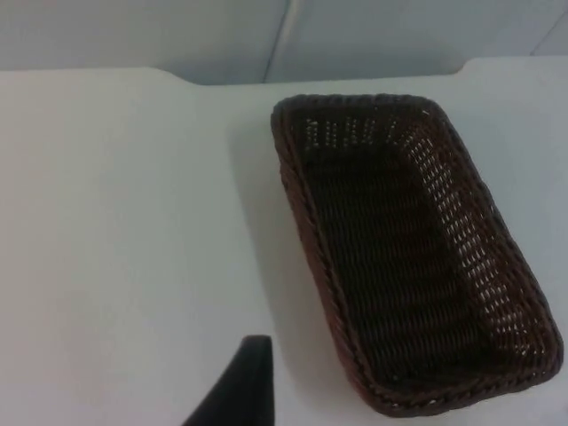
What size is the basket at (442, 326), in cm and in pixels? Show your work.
Physical span ≈ 29.8 cm
Edge pixels: (368, 96), (468, 405)
Apparent span = √((468 − 368)² + (405 − 96)²) = 325 px
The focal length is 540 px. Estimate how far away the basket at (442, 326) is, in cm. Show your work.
Depth = focal length × physical span / apparent span = 540 × 29.8 / 325 = 49.5 cm
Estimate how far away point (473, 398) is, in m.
0.416
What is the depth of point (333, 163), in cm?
55.5
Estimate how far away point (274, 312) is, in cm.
47.4
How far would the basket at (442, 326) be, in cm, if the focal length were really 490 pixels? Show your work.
Depth = focal length × physical span / apparent span = 490 × 29.8 / 325 = 44.9 cm
